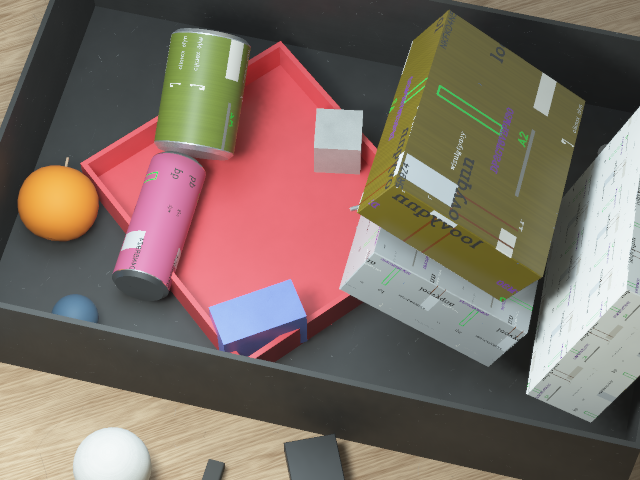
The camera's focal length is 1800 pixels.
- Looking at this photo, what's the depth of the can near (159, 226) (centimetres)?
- 162 centimetres
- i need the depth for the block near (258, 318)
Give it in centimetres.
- 158 centimetres
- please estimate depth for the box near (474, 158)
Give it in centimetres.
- 149 centimetres
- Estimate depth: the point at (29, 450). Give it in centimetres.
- 158 centimetres
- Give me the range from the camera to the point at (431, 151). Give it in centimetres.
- 147 centimetres
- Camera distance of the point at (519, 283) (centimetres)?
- 149 centimetres
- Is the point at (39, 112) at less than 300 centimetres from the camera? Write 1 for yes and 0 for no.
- 1
